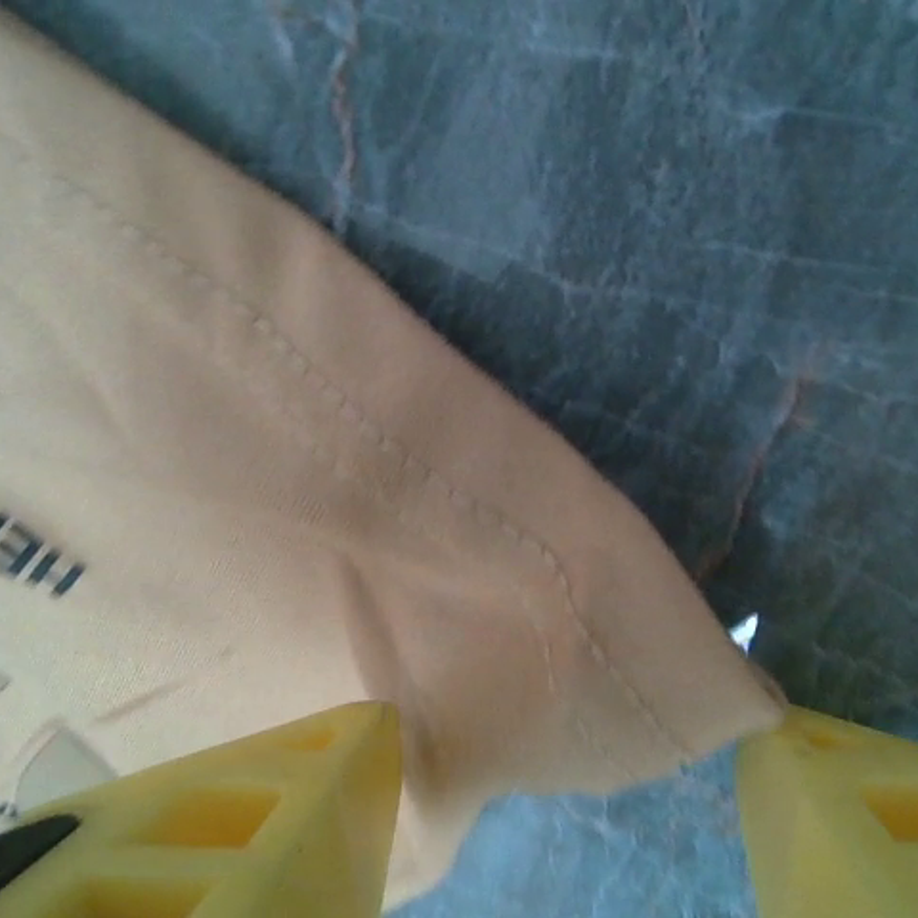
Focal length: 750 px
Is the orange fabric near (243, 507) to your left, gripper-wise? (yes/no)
Yes
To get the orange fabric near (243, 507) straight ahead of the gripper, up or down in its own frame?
Up
